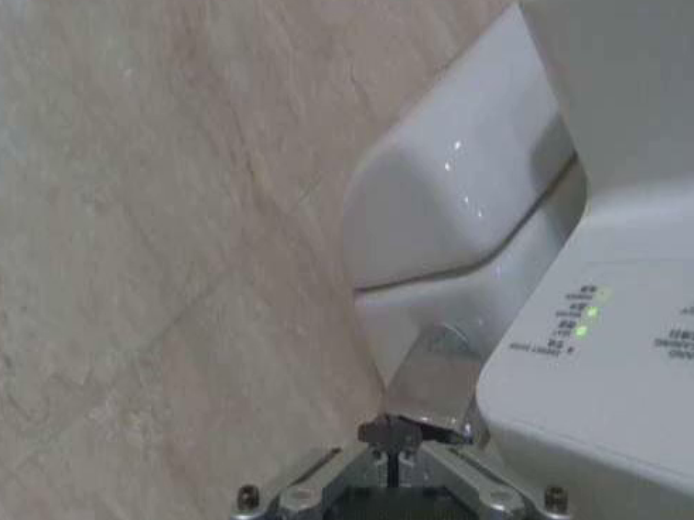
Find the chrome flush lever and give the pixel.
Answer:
(430,376)

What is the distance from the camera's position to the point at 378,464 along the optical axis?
0.16m

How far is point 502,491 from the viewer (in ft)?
0.41

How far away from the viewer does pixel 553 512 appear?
0.384ft

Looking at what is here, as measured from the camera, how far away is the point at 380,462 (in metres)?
0.16

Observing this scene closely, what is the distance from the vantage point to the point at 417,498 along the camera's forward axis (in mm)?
140

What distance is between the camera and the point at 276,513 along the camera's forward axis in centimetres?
12.7
